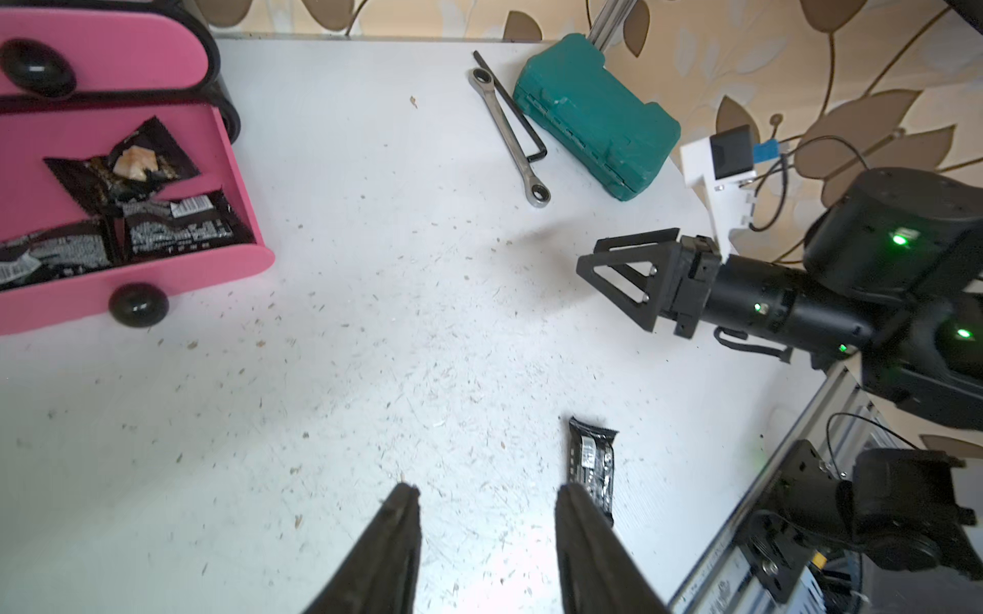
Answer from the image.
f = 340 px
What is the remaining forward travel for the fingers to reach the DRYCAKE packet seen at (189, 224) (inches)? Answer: 8.1in.
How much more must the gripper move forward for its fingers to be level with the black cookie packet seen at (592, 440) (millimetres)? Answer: 180mm.
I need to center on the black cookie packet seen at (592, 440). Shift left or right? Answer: Right.
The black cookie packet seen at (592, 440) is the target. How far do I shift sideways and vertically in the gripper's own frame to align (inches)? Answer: 3.9in right; 6.8in down.
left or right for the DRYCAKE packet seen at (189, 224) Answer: Left.
